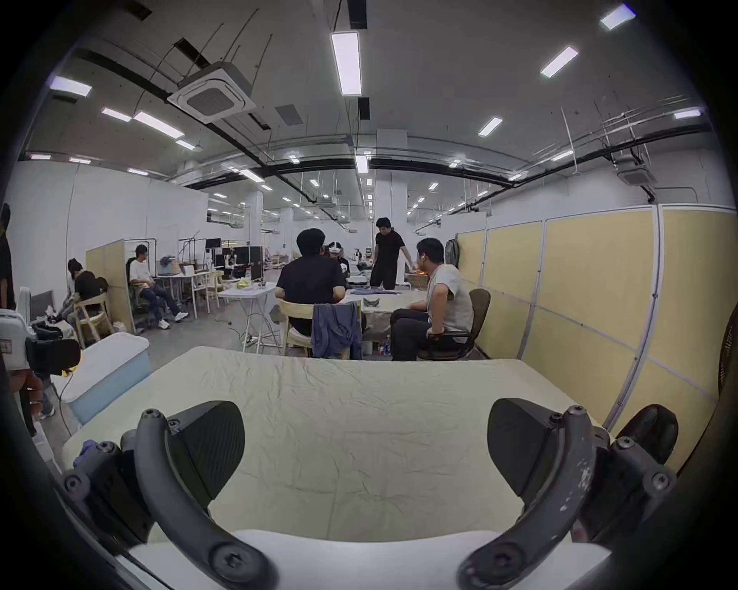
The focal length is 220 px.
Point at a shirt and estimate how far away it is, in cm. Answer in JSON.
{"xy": [459, 312], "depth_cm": 138.0}
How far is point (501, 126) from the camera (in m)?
4.49
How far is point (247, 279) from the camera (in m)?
1.88
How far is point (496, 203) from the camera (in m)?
7.74
